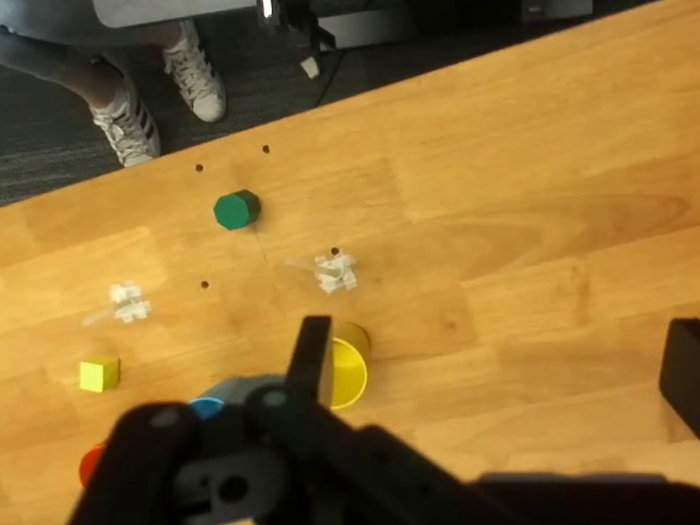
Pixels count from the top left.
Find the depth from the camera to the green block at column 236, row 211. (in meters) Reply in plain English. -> The depth is 0.649 meters.
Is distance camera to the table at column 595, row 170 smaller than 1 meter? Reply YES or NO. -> YES
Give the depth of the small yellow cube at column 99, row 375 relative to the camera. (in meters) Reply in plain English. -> Its depth is about 0.737 meters.
